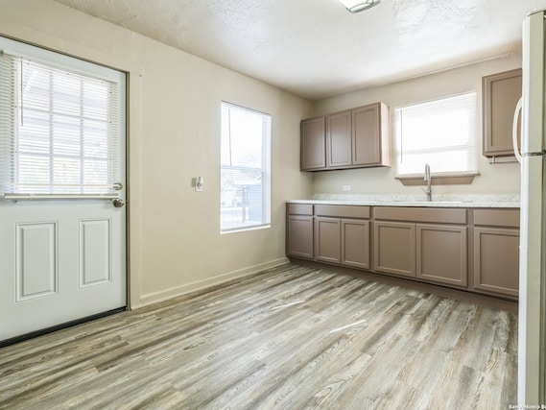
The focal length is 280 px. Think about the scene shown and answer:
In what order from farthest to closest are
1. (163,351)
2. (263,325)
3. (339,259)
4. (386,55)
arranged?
(339,259), (386,55), (263,325), (163,351)

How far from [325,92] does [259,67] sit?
1.24m

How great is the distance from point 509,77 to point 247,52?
101 inches

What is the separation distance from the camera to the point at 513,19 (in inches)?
88.2

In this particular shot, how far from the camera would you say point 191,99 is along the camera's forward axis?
2.98 meters

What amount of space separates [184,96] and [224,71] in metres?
0.65

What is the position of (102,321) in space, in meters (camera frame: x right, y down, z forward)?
(-1.38, 0.94, 2.35)

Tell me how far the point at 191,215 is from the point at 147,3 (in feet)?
6.00

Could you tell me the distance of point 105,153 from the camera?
2436mm

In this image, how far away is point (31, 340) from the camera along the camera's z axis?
81.2 inches

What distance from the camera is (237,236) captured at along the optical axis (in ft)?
11.4

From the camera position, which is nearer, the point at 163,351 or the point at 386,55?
the point at 163,351

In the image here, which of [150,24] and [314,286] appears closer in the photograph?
[150,24]

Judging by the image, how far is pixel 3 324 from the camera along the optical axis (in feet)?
6.52

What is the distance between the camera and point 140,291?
8.61 ft

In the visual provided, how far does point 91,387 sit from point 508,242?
3177 millimetres

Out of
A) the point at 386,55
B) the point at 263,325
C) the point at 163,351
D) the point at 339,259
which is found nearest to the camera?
the point at 163,351

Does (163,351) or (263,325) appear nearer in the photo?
(163,351)

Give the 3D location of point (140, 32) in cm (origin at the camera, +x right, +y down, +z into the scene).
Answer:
(-117, -153, 256)

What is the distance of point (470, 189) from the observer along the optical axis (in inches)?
122

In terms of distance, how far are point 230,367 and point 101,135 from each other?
2057 mm

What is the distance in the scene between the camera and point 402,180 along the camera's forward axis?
361 centimetres

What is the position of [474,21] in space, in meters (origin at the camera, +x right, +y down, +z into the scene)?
(1.68, -1.52, 2.29)
